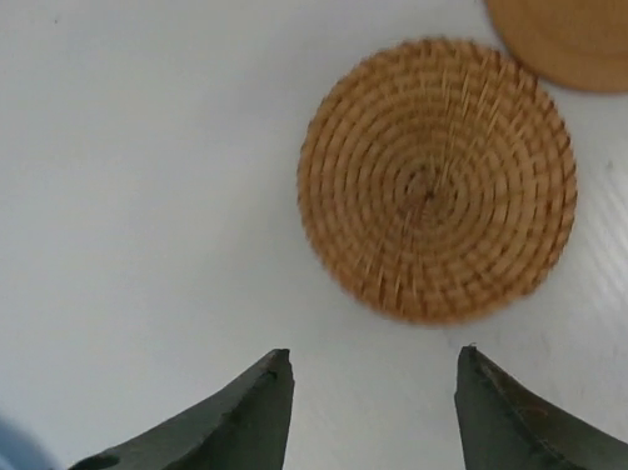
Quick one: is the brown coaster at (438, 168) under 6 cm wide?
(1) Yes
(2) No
2
